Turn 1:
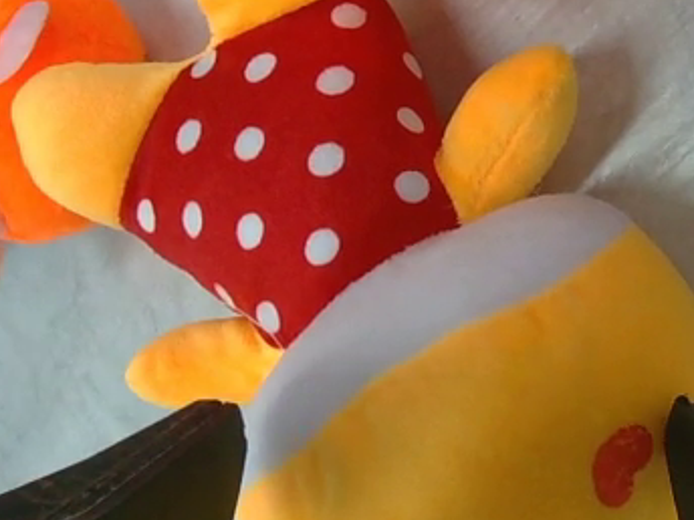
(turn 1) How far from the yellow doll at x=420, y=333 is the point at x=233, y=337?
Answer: 7.3 cm
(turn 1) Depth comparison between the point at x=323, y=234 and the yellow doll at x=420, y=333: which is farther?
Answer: The point at x=323, y=234
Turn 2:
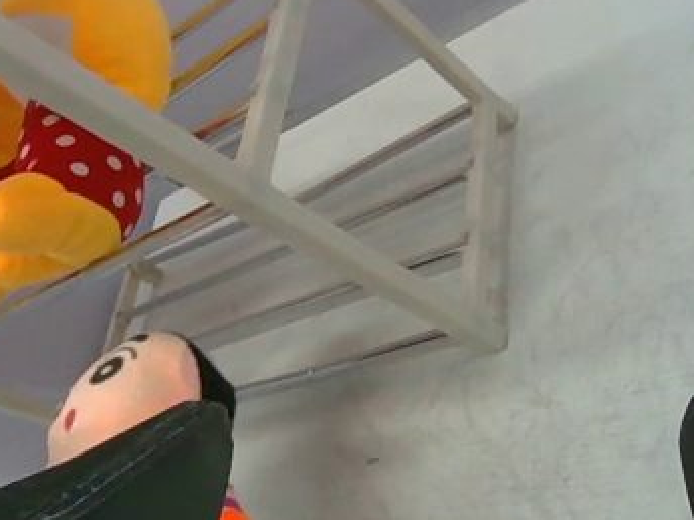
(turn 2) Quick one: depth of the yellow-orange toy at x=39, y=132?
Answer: 42.0 cm
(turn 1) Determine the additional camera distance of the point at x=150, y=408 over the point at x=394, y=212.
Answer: 15.1 cm
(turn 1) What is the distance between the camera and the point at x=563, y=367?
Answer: 13.6 cm
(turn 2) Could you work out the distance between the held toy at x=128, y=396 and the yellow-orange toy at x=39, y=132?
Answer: 14.3 cm
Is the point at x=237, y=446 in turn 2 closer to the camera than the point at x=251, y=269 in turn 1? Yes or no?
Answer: No
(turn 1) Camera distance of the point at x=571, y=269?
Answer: 14.3 cm
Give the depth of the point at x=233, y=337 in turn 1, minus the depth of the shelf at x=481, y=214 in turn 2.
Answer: -28.8 cm
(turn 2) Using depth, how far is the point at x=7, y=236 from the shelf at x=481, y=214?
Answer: 26.0 cm
